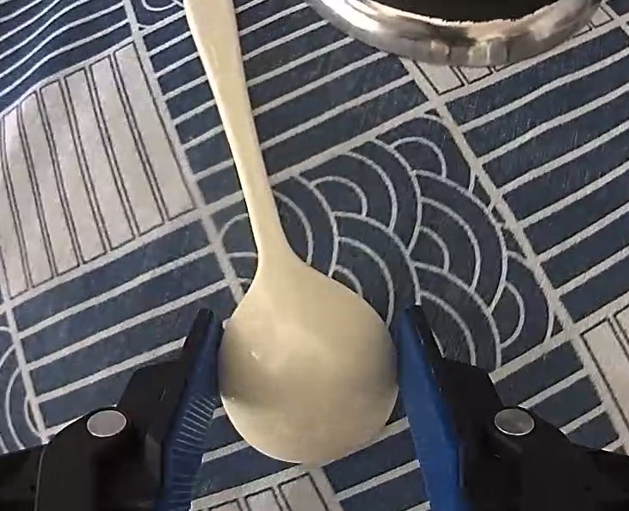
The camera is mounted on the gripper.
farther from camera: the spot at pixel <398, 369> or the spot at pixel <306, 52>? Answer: The spot at pixel <306, 52>
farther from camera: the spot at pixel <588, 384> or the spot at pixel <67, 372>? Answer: The spot at pixel <67, 372>
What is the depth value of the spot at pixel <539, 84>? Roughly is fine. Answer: Roughly 14 centimetres
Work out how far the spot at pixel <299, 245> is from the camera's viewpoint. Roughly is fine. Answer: Roughly 14 centimetres
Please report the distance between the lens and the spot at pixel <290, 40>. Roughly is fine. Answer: Roughly 16 centimetres
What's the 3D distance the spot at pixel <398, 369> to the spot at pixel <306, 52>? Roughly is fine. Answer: Roughly 10 centimetres
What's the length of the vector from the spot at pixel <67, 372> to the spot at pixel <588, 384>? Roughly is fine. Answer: Roughly 14 centimetres
